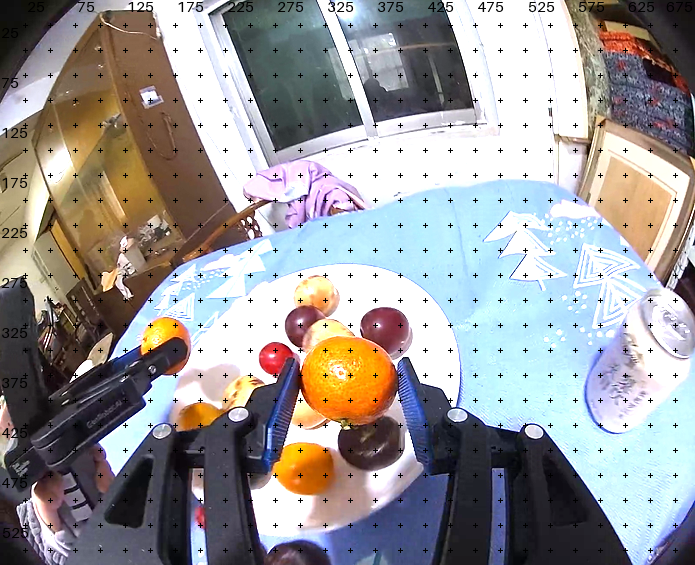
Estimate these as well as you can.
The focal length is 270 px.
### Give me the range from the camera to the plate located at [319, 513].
122 mm.

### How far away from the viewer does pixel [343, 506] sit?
122 mm.

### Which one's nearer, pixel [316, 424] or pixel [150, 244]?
Pixel [316, 424].

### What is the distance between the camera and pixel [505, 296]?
226 mm.

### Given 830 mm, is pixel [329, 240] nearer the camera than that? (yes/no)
Yes.

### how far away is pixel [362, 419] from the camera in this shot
104 mm.

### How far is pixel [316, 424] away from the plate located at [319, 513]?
68 mm.

